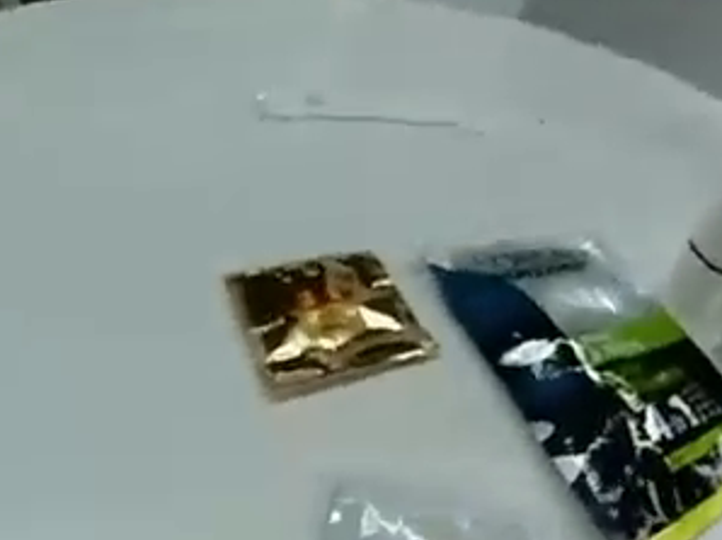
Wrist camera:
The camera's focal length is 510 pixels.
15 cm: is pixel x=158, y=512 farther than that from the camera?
no
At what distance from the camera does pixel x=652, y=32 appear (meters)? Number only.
2.214
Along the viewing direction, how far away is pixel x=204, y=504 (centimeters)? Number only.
11.5
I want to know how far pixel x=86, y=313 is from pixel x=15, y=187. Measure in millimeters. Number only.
104
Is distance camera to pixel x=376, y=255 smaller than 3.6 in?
no
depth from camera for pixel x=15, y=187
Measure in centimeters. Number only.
20.4
